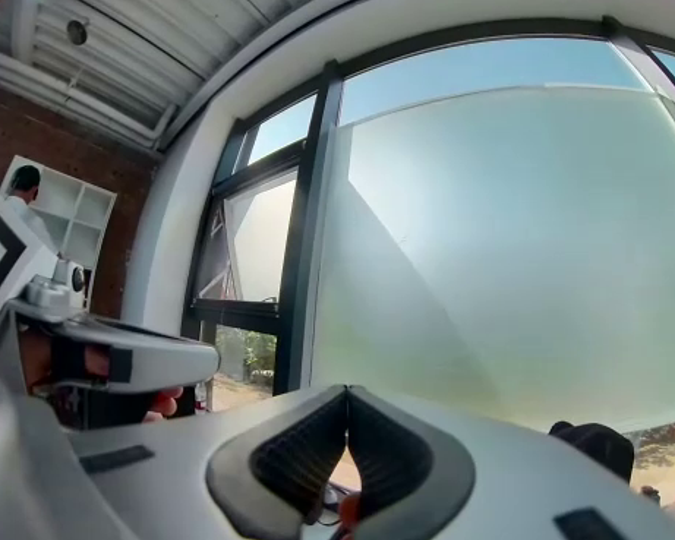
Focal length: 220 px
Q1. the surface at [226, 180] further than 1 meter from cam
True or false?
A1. True.

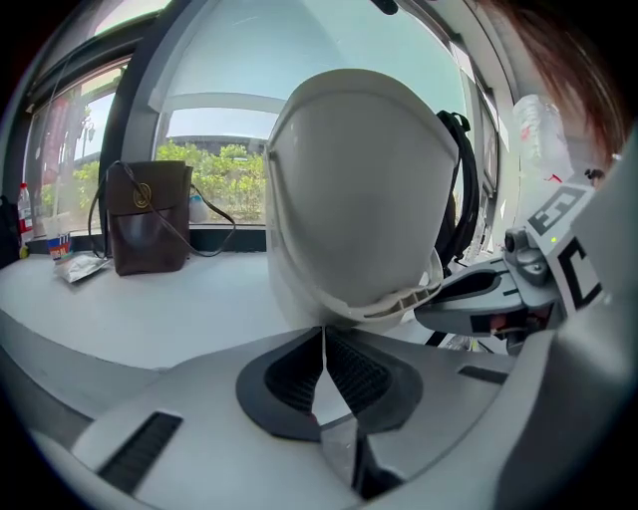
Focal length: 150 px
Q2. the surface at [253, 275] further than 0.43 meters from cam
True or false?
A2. False.

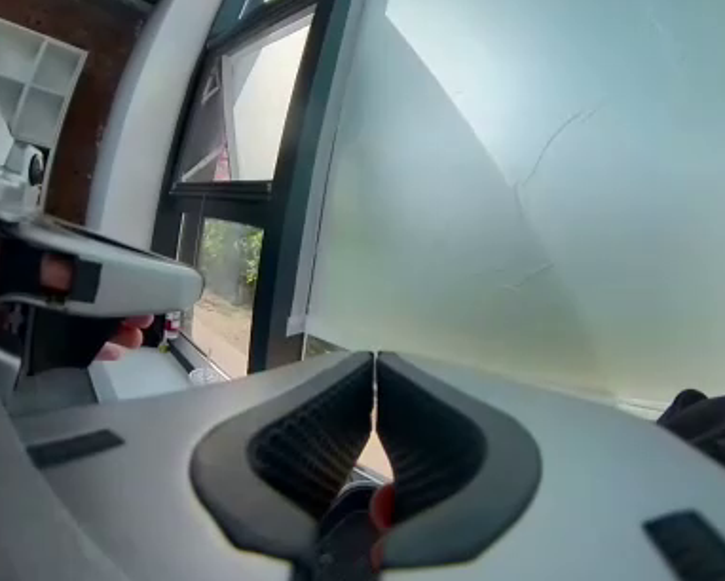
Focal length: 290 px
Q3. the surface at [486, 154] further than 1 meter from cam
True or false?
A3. False.

